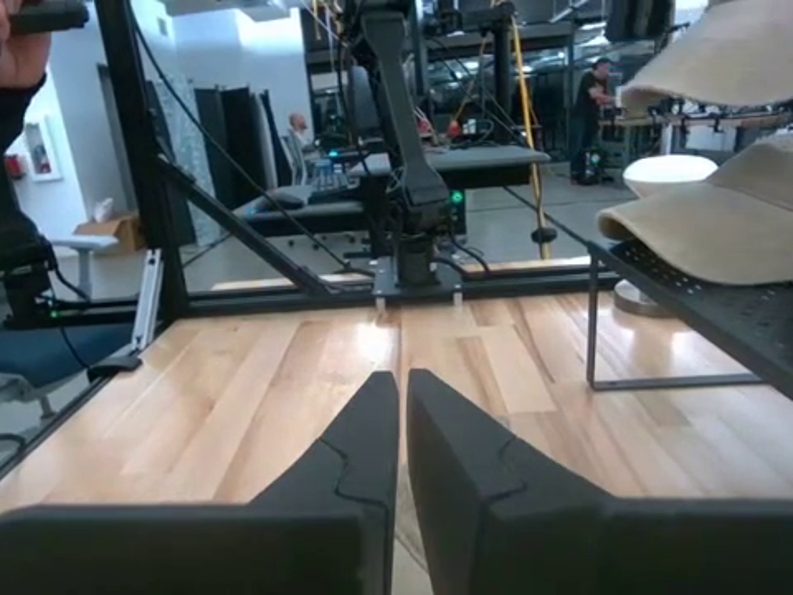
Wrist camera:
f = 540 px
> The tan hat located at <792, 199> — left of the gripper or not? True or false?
false
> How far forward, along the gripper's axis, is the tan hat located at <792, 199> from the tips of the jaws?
22.4 cm
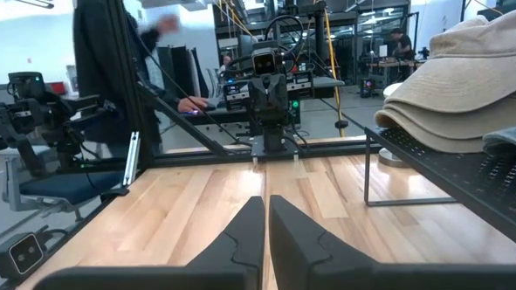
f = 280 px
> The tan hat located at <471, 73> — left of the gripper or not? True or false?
false
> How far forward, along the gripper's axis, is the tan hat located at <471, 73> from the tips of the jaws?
24.3 cm
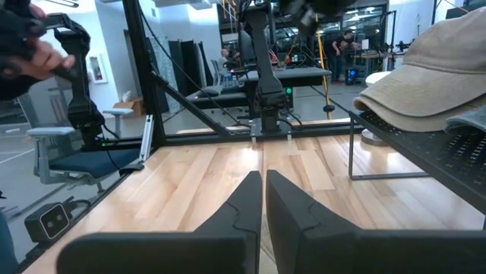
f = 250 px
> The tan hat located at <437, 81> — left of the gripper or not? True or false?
false
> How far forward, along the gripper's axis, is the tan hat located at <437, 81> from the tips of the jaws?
23.3 cm
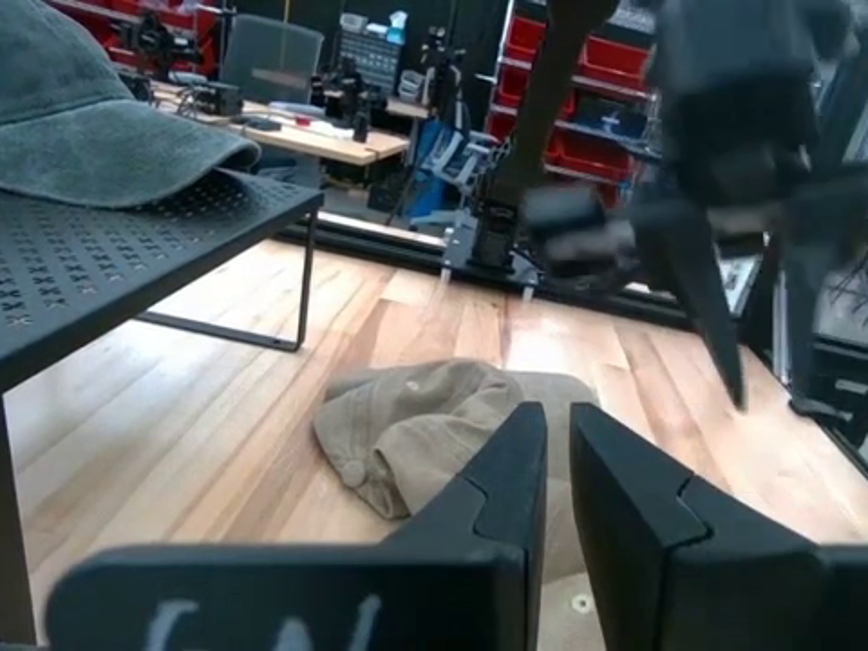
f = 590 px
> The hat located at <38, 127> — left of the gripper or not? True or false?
true
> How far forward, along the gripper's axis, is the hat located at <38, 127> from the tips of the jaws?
24.2 cm
